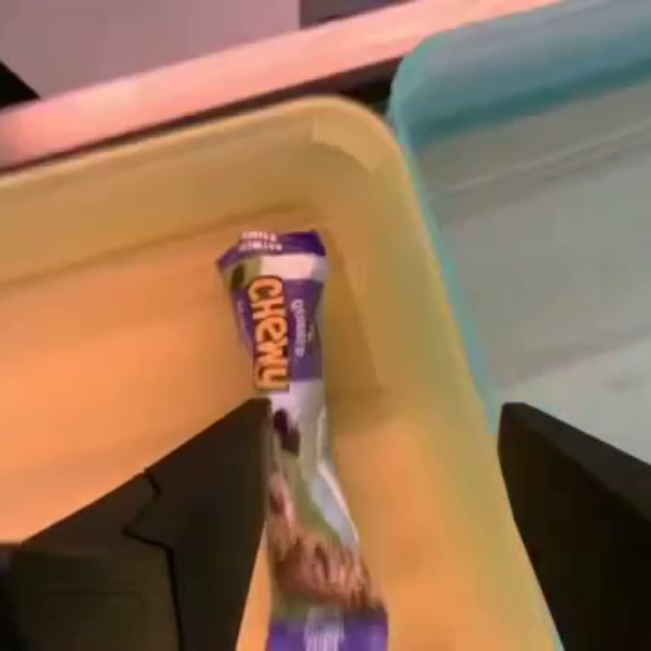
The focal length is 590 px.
camera view, up or down, to get the fingers pointed at the purple-wrapped granola bar
=> Down
How much further along its pointing direction must the tool tip go to reach the level of the purple-wrapped granola bar (metres)?
=> 0.040 meters
Identify whether the yellow bin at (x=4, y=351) is left or right of the gripper in the image.
=> Left
How far ahead along the tool axis is the yellow bin from the TCP (metres)?
=> 0.089 meters
I need to line up with the purple-wrapped granola bar. How far sideways (metres)?
=> 0.015 meters to the left
